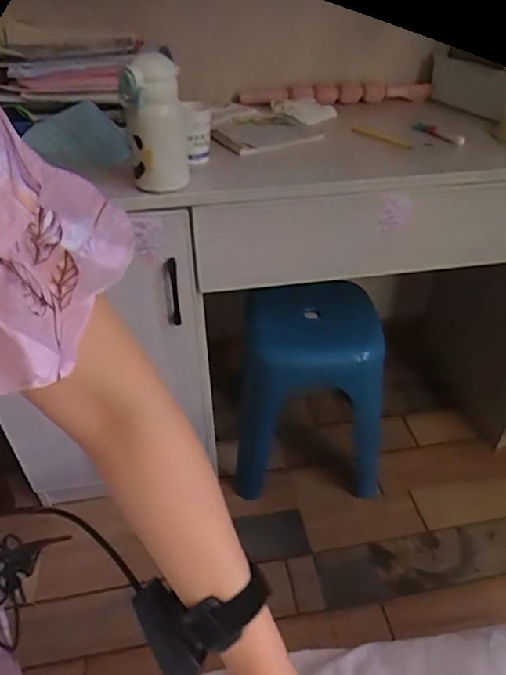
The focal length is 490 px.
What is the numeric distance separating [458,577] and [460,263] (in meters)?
0.661

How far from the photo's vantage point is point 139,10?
105.2cm

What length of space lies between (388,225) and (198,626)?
72.5 centimetres

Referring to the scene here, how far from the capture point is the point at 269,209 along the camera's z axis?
0.738m

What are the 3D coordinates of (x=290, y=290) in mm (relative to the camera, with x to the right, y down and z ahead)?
(84, -103, 1085)

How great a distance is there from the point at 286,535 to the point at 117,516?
39.4 centimetres

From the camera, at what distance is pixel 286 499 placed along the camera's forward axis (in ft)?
3.899

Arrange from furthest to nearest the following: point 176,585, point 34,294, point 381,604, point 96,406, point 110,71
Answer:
point 381,604 → point 110,71 → point 176,585 → point 96,406 → point 34,294

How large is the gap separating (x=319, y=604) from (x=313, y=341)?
0.536 meters

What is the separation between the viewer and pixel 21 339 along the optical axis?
0.759ft

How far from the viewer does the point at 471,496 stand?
3.877 ft

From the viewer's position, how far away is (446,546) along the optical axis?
1.092m

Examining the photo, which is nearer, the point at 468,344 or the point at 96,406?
the point at 96,406

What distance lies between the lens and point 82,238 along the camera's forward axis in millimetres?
257

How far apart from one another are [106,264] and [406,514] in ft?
3.574

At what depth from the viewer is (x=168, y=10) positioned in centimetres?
98.7

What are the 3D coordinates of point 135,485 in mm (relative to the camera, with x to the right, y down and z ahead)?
(-78, 98, 323)

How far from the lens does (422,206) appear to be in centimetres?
79.2

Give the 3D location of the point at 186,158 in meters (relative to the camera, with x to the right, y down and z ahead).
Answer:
(-0.106, -0.287, 0.783)

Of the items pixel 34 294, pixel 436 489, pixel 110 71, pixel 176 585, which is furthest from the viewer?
pixel 436 489

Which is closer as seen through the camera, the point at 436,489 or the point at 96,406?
the point at 96,406

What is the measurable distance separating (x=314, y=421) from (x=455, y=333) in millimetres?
453

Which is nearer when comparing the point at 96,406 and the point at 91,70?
the point at 96,406
